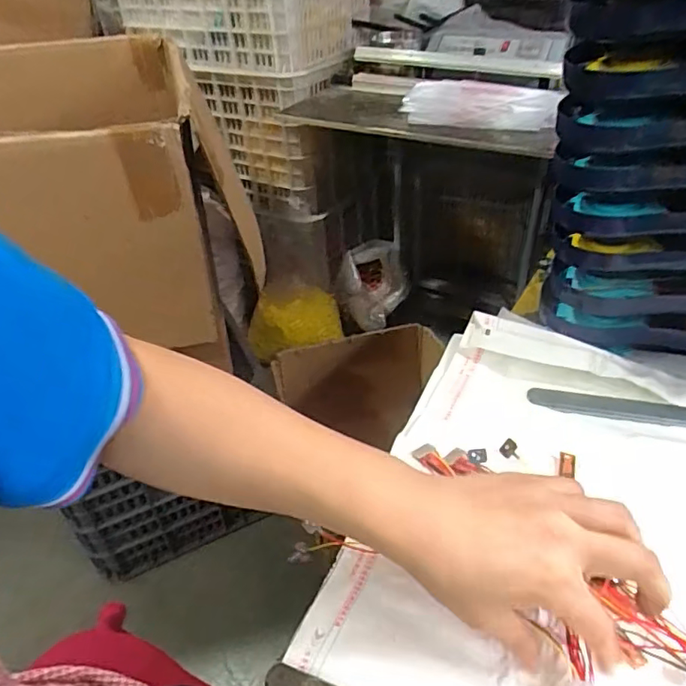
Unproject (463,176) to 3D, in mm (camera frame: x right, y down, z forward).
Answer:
(382, -529, 1723)

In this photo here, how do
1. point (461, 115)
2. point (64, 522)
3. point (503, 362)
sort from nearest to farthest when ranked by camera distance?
point (503, 362), point (64, 522), point (461, 115)

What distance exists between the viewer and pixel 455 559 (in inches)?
10.60

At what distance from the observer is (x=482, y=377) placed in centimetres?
50.2

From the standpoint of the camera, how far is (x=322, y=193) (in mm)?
1578

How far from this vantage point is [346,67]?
1479 millimetres

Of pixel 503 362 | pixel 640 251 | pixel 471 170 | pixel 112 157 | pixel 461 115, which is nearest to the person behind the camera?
pixel 640 251

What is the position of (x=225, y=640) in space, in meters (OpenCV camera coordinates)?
(-0.230, 0.583, 1.064)

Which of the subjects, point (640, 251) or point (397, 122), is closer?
point (640, 251)

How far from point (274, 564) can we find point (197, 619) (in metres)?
0.198

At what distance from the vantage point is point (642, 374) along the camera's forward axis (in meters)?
0.471

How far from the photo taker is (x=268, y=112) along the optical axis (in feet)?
4.688

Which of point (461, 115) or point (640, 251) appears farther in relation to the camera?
point (461, 115)

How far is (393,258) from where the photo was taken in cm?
171.8

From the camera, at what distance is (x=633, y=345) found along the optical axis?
0.500 metres

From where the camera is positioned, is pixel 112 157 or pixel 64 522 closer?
pixel 112 157

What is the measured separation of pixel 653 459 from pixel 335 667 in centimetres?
29.5

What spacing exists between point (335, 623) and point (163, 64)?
1274 millimetres

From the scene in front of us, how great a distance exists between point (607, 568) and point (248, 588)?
3.404 feet

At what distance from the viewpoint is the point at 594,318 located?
1.583 feet

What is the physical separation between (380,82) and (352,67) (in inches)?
4.28

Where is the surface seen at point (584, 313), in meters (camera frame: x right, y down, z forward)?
(0.214, -0.026, 0.481)

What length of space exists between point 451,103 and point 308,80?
469 millimetres
